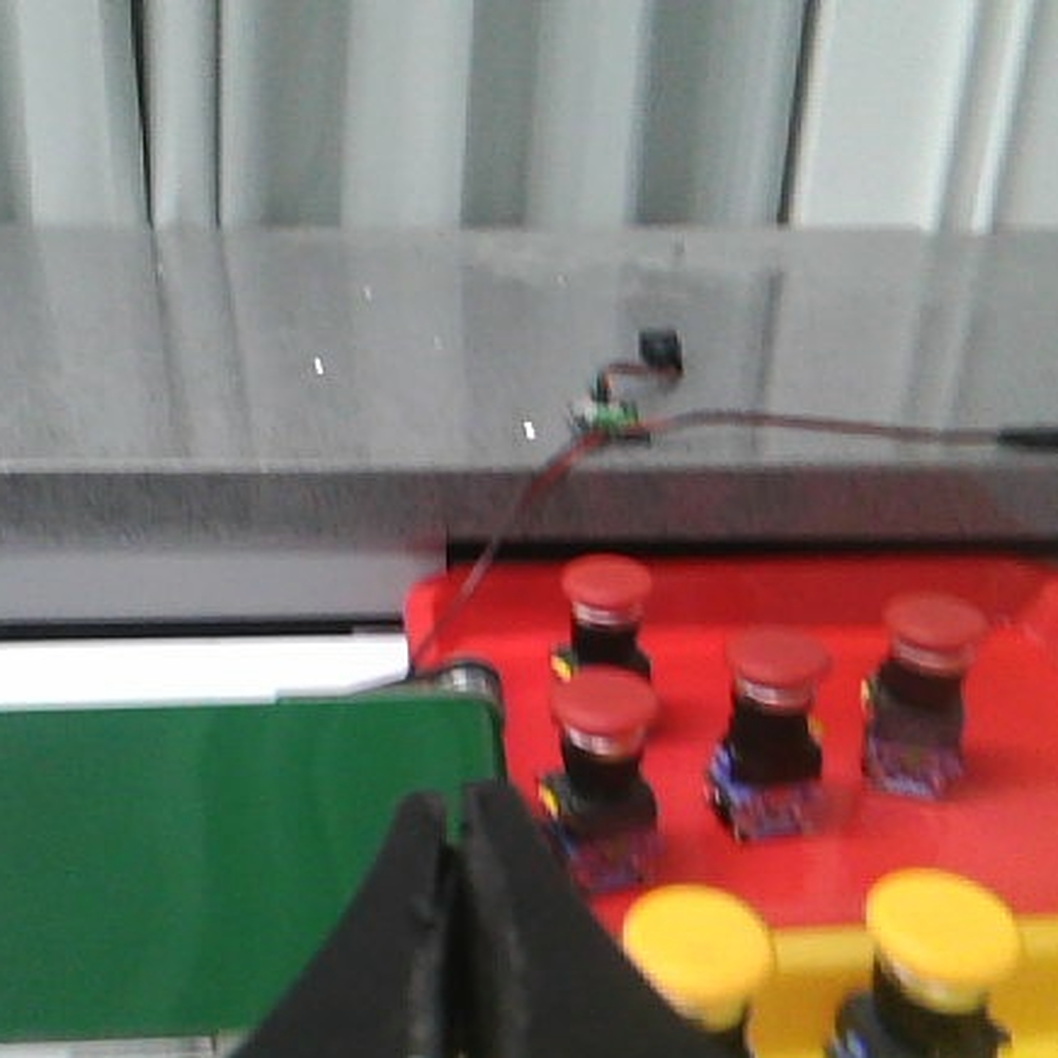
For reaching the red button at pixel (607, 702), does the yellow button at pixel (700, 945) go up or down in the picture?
Up

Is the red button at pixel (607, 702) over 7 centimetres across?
No

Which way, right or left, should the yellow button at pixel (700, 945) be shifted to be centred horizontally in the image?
Left

